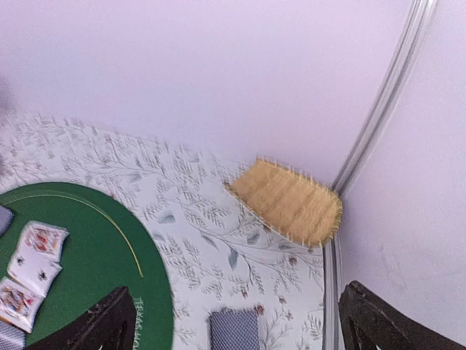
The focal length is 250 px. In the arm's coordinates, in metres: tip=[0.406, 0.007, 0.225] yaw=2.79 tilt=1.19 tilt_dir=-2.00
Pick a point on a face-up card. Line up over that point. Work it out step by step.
Face-up card: at (33, 270)
Where the gripper would land: (205, 339)
Offset right in the image ~ -0.255 m
Offset up in the image ~ 0.050 m
Image right, in the arm's axes = (cos(yaw), sin(yaw)) = (cos(2.79), sin(2.79)) = (-0.939, 0.344)
Image up, in the arm's axes = (-sin(yaw), cos(yaw)) = (-0.344, -0.939)
Move = offset right * image right + offset up * image up = -0.255 * (-0.939, 0.344) + 0.050 * (-0.344, -0.939) = (0.222, -0.135) m
New position = tip + move = (0.406, 0.007) + (0.222, -0.135) = (0.628, -0.128) m
Length of the move = sqrt(0.222**2 + (-0.135)**2) = 0.260 m
Lined up already (within 0.02 m)? 0.260 >= 0.02, so no
